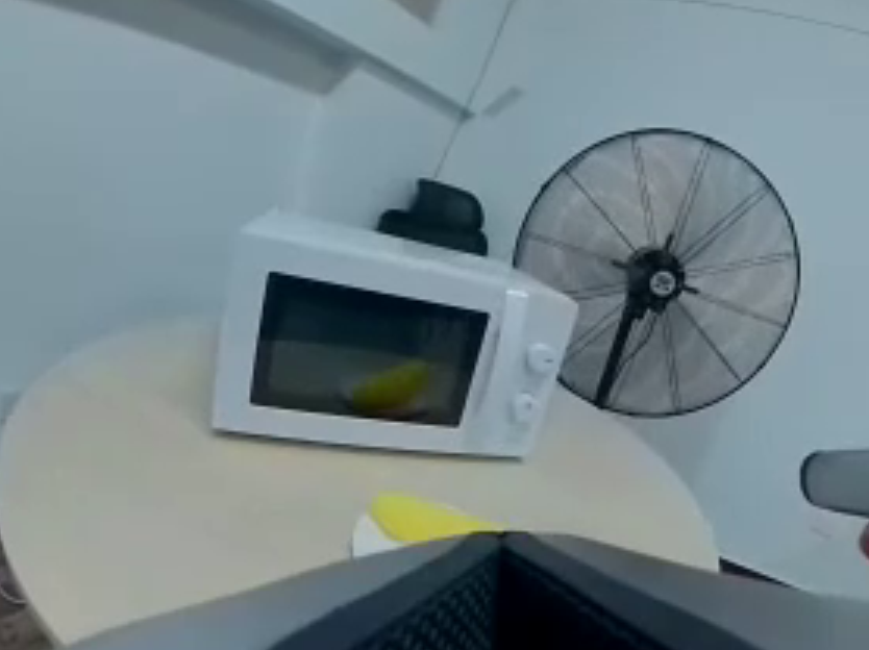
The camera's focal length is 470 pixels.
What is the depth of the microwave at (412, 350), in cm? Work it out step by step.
Physical span ≈ 42.8 cm
Opposite edges: (222, 316), (557, 377)
Span in the image = sqrt((557 - 222)^2 + (377 - 316)^2) = 341 px
Depth = focal length * physical span / span in the image = 470 * 42.8 / 341 = 59.0 cm
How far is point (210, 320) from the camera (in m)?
0.862
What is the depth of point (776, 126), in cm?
145.2
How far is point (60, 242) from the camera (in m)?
0.893
